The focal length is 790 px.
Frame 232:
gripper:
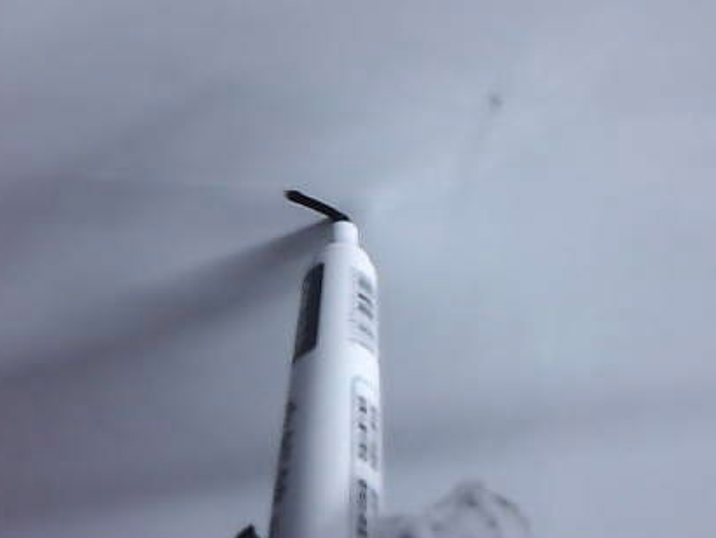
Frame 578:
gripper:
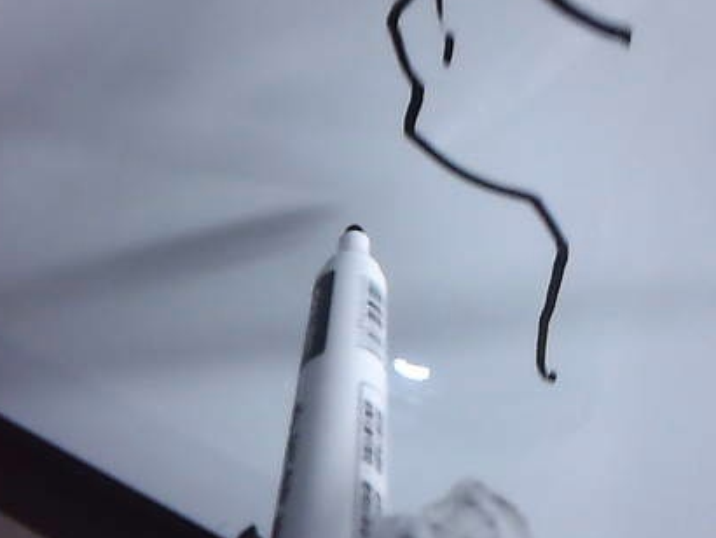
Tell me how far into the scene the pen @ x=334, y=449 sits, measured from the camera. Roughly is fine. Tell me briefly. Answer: Depth: 0.11 meters.
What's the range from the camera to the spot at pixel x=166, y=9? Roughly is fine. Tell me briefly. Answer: The camera is 0.19 meters from the spot at pixel x=166, y=9.
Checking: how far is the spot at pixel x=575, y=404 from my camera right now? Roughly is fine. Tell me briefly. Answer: That's 0.22 meters.
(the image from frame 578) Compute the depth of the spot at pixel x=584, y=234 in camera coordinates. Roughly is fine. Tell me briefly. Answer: That's 0.18 meters.
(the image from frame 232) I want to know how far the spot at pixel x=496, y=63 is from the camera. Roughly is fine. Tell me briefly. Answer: The camera is 0.15 meters from the spot at pixel x=496, y=63.
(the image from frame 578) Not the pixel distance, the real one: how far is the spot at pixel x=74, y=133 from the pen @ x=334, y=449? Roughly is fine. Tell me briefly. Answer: Best guess: 0.16 meters.
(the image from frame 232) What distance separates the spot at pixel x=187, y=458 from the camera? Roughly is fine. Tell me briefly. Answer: I'd say 0.24 meters.
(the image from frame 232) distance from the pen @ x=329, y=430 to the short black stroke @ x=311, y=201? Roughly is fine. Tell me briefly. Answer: Best guess: 0.08 meters.
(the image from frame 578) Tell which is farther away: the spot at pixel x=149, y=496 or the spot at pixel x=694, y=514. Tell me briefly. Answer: That would be the spot at pixel x=149, y=496.
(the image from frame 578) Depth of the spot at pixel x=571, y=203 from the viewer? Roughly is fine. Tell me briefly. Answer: Its depth is about 0.17 meters.
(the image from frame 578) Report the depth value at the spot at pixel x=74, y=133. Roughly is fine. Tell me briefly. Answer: Looks like 0.24 meters.
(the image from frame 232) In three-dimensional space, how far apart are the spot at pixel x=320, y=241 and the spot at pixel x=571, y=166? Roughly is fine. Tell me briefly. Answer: roughly 0.06 meters
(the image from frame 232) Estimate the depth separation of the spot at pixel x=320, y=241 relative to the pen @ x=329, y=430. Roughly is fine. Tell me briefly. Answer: Just about 0.07 meters.
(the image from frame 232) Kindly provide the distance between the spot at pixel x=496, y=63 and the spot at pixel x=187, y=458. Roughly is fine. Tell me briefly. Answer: About 0.16 meters, straight-line.
